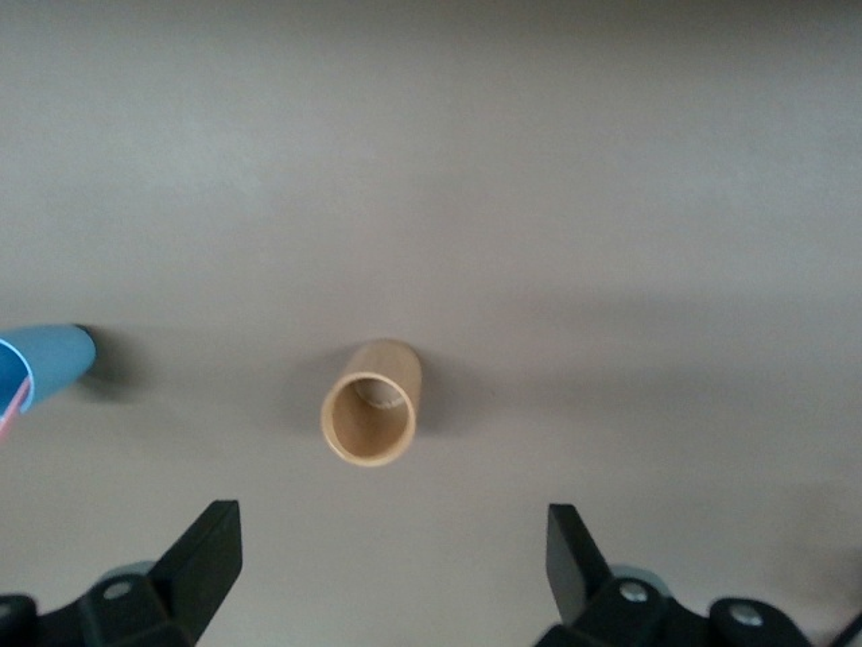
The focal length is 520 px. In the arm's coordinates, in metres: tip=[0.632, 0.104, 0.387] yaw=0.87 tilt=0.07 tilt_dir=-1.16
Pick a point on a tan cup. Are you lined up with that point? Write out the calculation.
Tan cup: pixel (369, 410)
Going straight down, the gripper lands at: (432, 316)
Gap right in the image ≈ -0.063 m
Gap up in the image ≈ -0.091 m
Image right, in the arm's axes = (cos(yaw), sin(yaw)) = (cos(0.87), sin(0.87)) = (0.645, 0.764)
Image up, in the arm's axes = (-sin(yaw), cos(yaw)) = (-0.764, 0.645)
Move = gap right * image right + gap up * image up = -0.063 * (0.645, 0.764) + (-0.091) * (-0.764, 0.645) = (0.029, -0.107) m
Goal = tip + move = (0.632, 0.104) + (0.029, -0.107) = (0.661, -0.003) m
Distance to move = sqrt(0.029^2 + (-0.107)^2) = 0.111 m
Lined up (within 0.02 m)? 0.111 >= 0.02, so no
